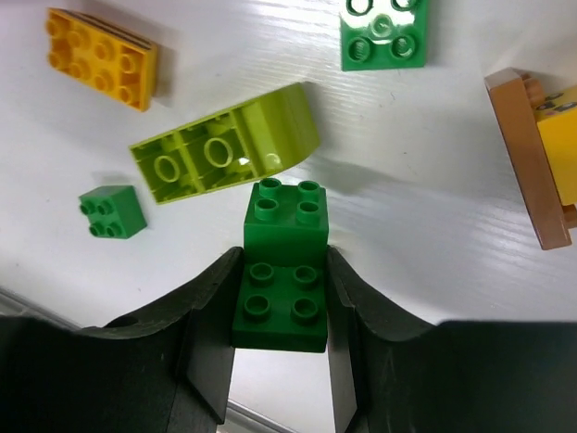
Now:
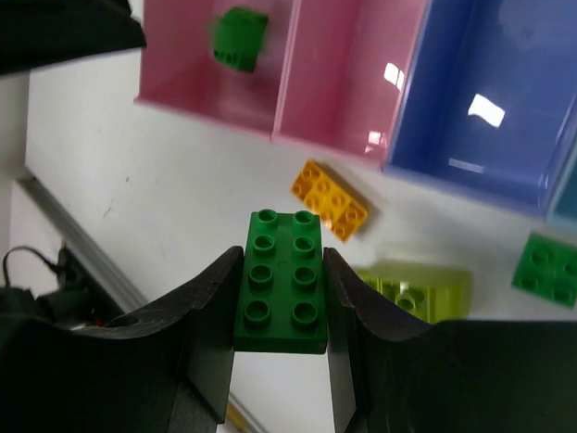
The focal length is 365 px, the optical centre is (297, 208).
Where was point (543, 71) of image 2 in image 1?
out of view
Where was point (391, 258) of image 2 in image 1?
[212, 111]
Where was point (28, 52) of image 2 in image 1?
out of view
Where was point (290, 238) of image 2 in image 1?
moved
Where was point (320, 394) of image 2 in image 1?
hidden
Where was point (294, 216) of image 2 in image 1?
moved
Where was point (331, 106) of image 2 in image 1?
out of view
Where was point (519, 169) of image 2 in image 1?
out of view
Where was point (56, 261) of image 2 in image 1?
out of view
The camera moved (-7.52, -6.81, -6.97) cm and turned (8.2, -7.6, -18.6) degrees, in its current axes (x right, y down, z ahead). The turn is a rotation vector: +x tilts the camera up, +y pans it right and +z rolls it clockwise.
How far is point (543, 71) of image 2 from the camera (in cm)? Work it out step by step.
Match in image 1: out of view, so can't triangulate
Depth by eye ≈ 20.1 cm
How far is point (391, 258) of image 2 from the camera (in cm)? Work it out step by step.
Match in image 1: (212, 111)
Lens distortion: small
Corrected for the turn = (212, 111) rotated by (-8.2, 7.6, 18.6) degrees = (288, 152)
Parallax in y = 152 - 258 = -106 px
Pixels from centre = 152 - 208 = -56 px
Depth = (focal length × move down - pixels from centre × move ahead) / parallax = (365 × (-6.81) - (-56) × (-6.97)) / (-106) = (-2485.65 - 390.32) / (-106) = -2875.97 / (-106) = 27.1 cm
